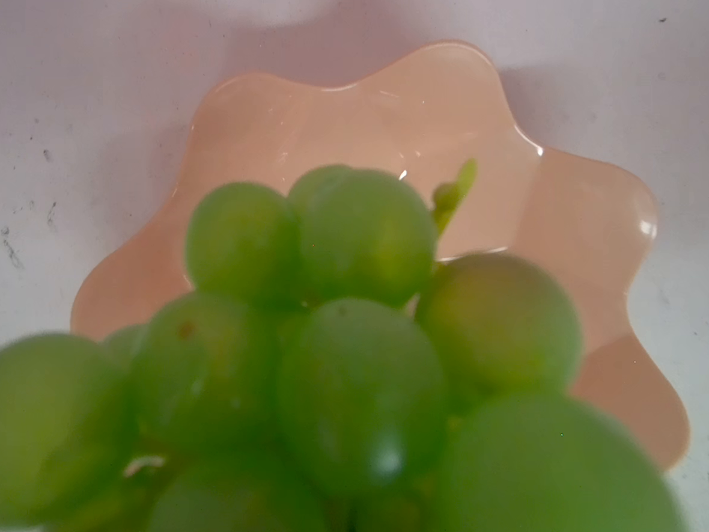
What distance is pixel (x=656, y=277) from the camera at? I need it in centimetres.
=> about 27 centimetres
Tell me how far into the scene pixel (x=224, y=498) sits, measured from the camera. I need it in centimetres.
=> about 6 centimetres
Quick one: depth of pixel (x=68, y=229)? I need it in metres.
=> about 0.20 metres
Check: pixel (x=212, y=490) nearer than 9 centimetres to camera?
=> yes
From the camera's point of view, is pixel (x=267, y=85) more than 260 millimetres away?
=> no
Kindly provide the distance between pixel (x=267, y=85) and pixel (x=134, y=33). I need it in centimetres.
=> about 10 centimetres
